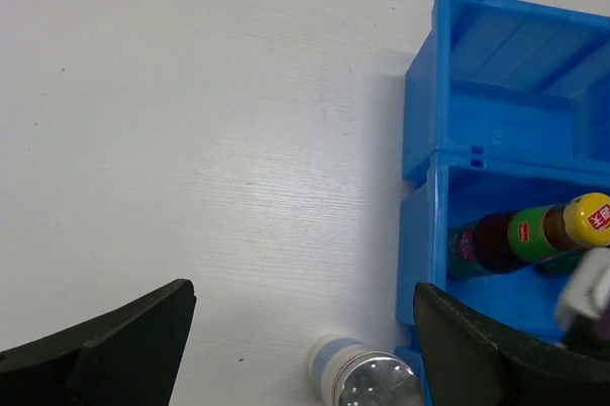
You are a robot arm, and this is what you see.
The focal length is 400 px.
how far forward must the claw go to be level with the blue bin at (515, 83)
Measure in m. Leave out the unit.
0.348

Please say if the blue bin at (515, 83) is on the left or right of the tool.
right

